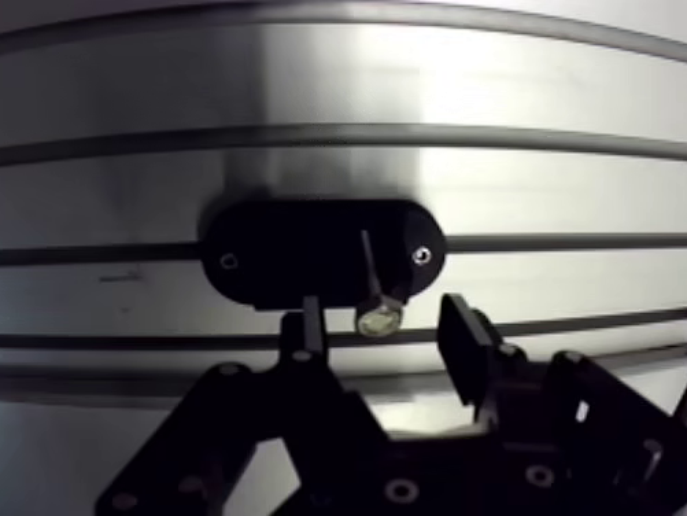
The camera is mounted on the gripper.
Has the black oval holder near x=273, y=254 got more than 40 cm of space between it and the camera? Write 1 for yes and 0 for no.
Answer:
0
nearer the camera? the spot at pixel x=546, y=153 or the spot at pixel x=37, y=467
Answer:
Of the two, the spot at pixel x=546, y=153 and the spot at pixel x=37, y=467, the one nearest the camera is the spot at pixel x=546, y=153.
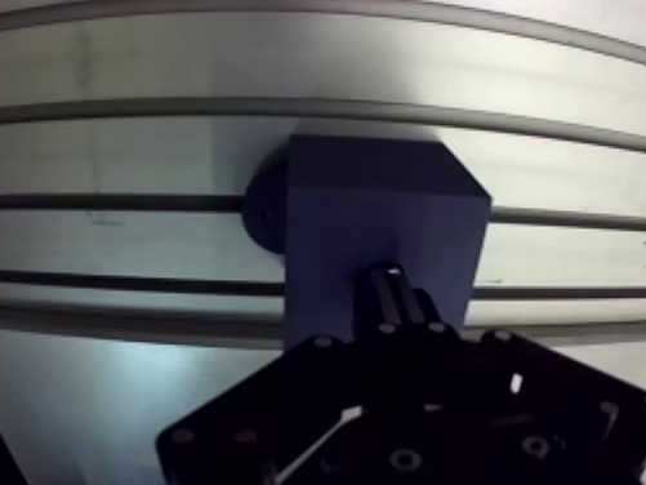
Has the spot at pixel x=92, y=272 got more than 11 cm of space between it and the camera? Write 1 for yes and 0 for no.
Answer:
1
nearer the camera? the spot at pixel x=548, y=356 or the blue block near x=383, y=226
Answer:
Of the two, the spot at pixel x=548, y=356 and the blue block near x=383, y=226, the one nearest the camera is the spot at pixel x=548, y=356.
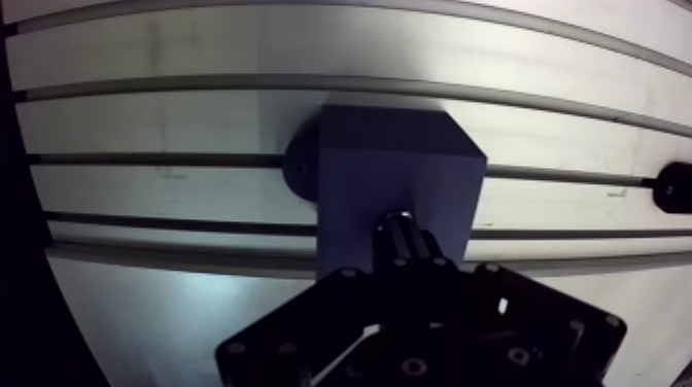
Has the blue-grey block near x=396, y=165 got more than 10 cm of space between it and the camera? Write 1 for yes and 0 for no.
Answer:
1
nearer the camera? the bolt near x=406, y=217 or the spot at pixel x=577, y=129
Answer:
Of the two, the bolt near x=406, y=217 and the spot at pixel x=577, y=129, the one nearest the camera is the bolt near x=406, y=217.
